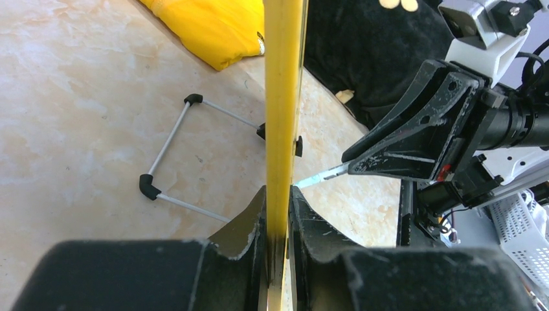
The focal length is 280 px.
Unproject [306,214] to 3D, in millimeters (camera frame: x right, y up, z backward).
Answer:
(10, -22, -107)

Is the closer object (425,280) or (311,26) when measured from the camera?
(425,280)

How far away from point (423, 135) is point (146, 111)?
30.9 centimetres

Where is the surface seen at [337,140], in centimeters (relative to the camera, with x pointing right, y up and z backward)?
(11.3, 2.9, -54.0)

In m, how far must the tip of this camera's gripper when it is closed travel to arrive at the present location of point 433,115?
0.16

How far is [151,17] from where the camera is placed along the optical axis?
0.45m

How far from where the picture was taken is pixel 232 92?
0.46 metres

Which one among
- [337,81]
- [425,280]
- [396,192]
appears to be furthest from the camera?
[337,81]

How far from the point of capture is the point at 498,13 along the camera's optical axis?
197mm

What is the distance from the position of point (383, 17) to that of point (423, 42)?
10.1 cm

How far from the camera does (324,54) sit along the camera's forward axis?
623mm

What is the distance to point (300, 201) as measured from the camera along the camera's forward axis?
12.3 centimetres

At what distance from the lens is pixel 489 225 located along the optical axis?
84.3cm

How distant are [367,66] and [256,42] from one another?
0.852 feet

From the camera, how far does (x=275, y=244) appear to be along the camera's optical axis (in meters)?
0.10

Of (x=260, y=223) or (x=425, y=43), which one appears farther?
(x=425, y=43)

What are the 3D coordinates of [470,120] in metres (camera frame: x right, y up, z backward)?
(0.161, 0.030, -0.232)

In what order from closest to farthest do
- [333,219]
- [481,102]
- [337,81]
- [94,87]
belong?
[481,102], [94,87], [333,219], [337,81]

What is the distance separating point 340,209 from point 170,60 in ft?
1.11

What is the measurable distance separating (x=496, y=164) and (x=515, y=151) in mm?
34

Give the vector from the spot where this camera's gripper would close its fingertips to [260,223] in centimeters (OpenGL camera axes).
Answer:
(-0.6, -0.4, 5.2)

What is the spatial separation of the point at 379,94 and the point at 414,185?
217 mm

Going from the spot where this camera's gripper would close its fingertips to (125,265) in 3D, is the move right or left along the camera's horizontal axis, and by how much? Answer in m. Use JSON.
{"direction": "left", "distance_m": 0.018}

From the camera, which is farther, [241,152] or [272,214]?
[241,152]

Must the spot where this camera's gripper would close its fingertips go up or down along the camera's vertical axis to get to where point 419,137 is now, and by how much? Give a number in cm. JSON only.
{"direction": "up", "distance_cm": 3.6}

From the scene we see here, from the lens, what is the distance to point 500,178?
1.601 ft

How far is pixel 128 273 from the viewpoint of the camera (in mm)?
32
